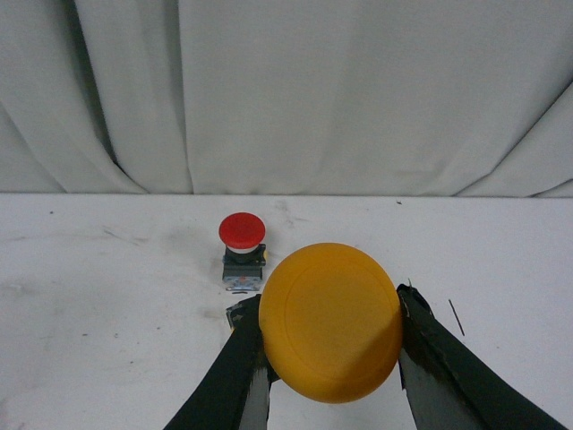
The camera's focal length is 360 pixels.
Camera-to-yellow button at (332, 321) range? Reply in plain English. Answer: Relative to the camera, the yellow button at (332, 321) sits at a depth of 8.4 centimetres.
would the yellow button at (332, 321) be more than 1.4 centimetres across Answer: Yes.
